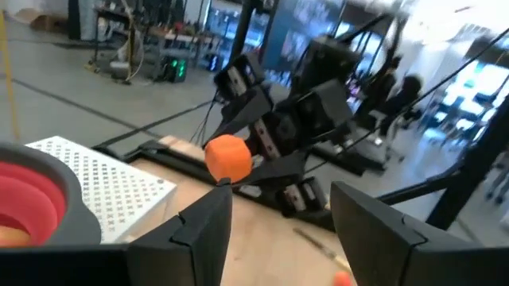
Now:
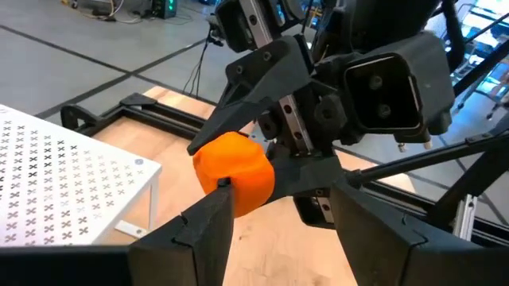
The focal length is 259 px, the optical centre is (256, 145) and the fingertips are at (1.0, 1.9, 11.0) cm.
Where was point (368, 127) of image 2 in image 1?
[312, 137]
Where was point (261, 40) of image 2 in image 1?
[240, 91]
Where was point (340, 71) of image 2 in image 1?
[291, 105]
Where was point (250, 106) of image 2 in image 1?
[235, 123]
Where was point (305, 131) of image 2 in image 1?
[273, 144]
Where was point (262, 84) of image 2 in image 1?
[242, 112]
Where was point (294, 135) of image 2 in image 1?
[267, 148]
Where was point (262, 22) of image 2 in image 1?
[241, 82]
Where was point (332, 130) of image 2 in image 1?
[289, 140]
